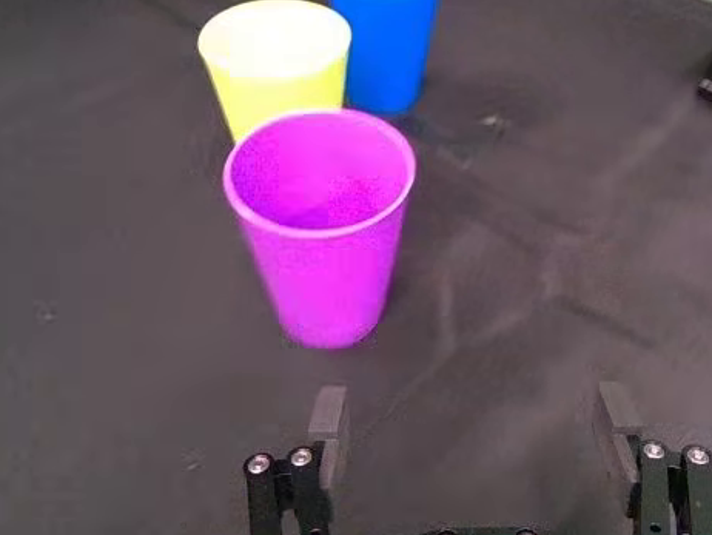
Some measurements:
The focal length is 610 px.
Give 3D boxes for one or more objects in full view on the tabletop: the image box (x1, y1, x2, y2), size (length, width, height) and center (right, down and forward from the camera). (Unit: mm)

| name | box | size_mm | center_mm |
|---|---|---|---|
| purple cup | [223, 109, 416, 348] | [64, 62, 80] | [-11, -9, 244] |

